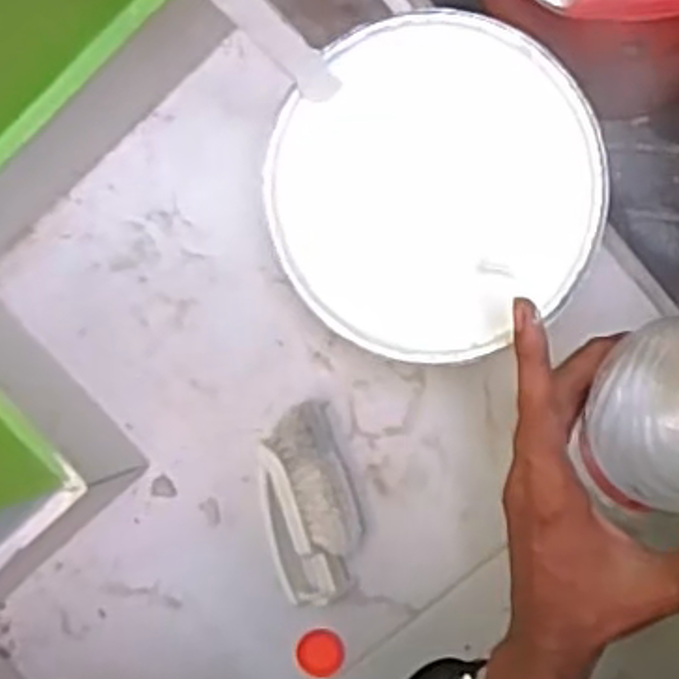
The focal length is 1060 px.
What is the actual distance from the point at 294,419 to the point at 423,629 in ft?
0.535

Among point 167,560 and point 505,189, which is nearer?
point 505,189

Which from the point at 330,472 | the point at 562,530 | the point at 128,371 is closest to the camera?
the point at 562,530

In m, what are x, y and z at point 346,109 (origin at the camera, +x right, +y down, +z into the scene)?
(0.004, -0.111, 0.532)

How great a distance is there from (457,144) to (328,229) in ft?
0.248

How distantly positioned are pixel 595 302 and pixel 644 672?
23.8 centimetres

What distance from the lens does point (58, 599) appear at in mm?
724

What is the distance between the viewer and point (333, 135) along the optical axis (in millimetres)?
536

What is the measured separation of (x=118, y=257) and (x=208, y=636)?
0.254 metres

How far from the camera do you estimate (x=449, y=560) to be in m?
0.672

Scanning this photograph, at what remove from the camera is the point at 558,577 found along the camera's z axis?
1.594 ft

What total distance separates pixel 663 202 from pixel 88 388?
40.1 centimetres

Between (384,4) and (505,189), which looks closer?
(505,189)

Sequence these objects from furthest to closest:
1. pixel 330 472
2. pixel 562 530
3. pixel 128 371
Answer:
pixel 128 371 > pixel 330 472 > pixel 562 530

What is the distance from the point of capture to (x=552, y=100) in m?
0.511

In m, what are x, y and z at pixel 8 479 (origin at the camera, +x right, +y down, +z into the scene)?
(-0.180, 0.078, 0.600)

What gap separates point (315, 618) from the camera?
2.258 feet

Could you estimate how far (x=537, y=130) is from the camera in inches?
20.27

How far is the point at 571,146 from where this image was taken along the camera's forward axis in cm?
51.1

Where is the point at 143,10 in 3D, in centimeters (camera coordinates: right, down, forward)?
(-10.6, -17.9, 61.9)

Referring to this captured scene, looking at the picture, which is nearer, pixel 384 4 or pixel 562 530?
pixel 562 530

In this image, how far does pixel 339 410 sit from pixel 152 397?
0.127m

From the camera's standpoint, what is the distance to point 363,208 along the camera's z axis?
53.8 centimetres
